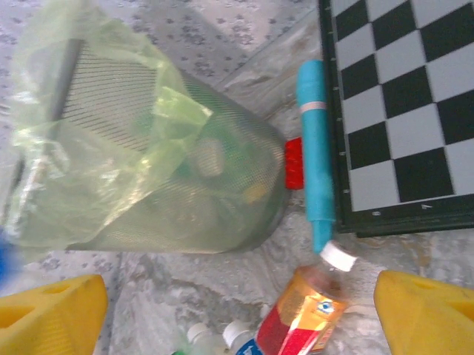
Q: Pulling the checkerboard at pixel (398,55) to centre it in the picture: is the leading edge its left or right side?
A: left
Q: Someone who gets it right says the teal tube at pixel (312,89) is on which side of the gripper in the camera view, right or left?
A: right
